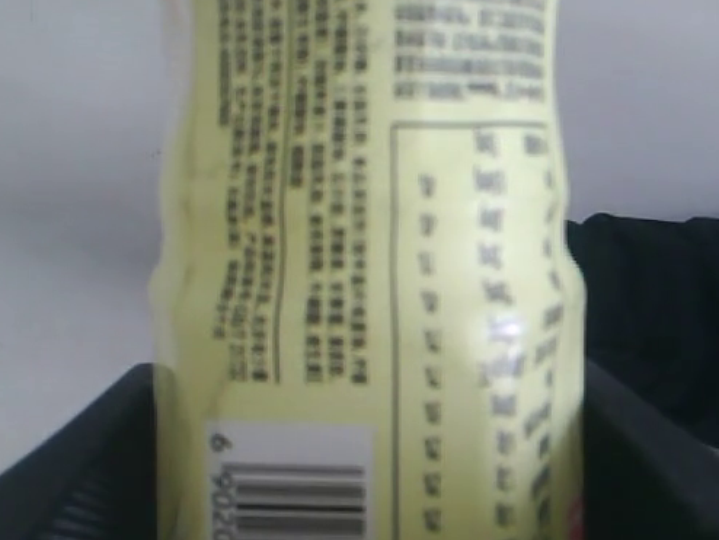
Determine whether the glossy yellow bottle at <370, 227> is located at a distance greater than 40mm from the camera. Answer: Yes.
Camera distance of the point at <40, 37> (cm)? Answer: 37.2
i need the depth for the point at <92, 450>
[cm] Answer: 8.5
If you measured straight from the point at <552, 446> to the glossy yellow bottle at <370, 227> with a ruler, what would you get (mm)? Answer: 34
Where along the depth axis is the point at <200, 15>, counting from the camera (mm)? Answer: 81
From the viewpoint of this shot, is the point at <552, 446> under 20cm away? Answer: Yes.
